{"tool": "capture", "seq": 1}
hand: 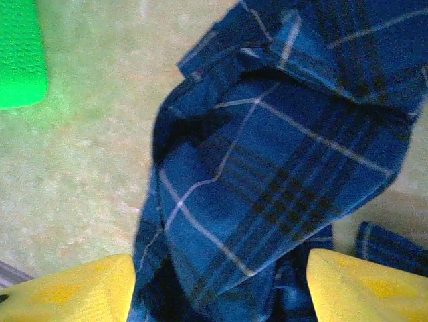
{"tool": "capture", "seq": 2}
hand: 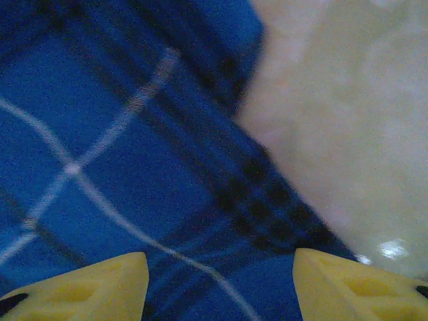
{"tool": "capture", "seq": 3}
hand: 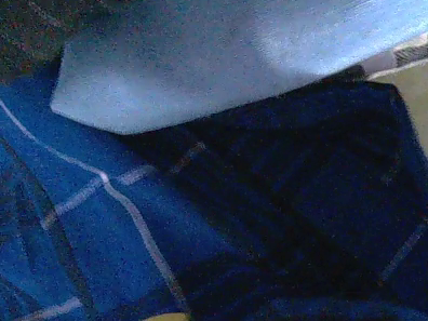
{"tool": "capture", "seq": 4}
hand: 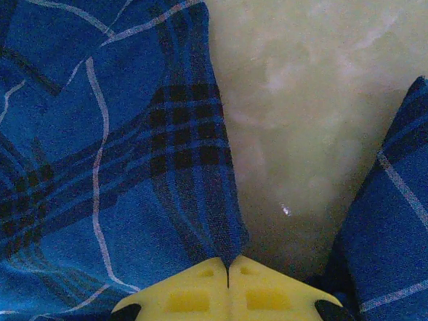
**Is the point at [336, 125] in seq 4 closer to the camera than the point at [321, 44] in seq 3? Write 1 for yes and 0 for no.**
0

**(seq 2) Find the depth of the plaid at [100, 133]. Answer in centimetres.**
10.3cm

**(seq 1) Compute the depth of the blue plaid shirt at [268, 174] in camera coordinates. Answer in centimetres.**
18.3cm

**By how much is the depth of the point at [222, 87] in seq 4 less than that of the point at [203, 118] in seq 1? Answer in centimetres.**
8.5cm

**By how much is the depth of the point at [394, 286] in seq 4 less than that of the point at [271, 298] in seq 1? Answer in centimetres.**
9.5cm

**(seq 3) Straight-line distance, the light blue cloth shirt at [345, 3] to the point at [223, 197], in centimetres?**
6.7cm

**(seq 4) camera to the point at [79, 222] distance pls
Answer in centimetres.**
15.2cm

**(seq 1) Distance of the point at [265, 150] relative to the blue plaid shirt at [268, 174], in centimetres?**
1.8cm

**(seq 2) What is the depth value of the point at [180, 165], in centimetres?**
9.7cm

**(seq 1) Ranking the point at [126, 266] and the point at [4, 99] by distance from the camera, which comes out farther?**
The point at [4, 99]

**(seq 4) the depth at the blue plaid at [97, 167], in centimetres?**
15.7cm

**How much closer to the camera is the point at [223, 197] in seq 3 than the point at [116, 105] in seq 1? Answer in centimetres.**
21.2cm

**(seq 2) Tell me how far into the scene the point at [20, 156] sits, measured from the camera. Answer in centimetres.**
11.2cm

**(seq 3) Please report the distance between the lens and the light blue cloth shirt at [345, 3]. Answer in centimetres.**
9.0cm

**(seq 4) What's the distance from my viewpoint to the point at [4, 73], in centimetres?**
16.0cm

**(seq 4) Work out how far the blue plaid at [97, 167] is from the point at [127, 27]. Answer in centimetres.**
7.6cm

